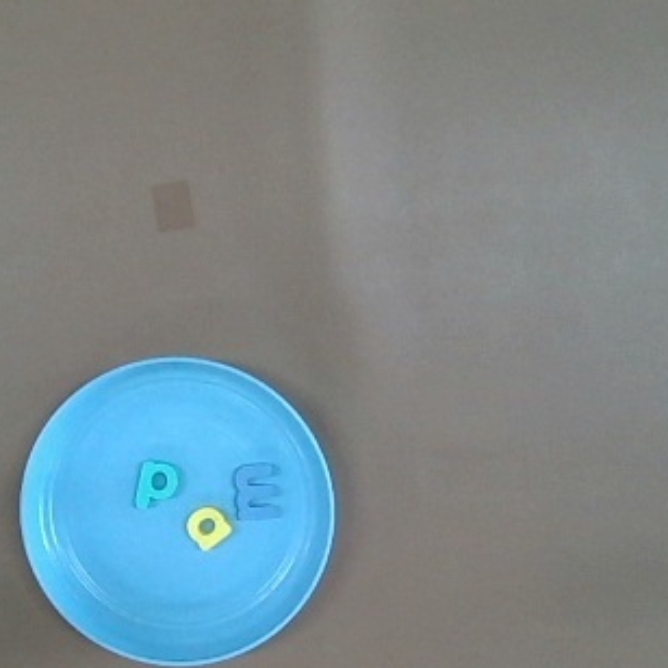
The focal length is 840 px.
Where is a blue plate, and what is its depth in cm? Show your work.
Pixel: (176, 493)
Edges: (20, 511), (332, 511)
Span in pixels = 332 - 20 = 312 px
Actual span: about 19.8 cm
Depth = focal length * actual span / span in pixels = 840 * 19.8 / 312 = 53.3 cm
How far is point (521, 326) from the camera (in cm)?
53.9
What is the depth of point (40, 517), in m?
0.537
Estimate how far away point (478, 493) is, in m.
0.549
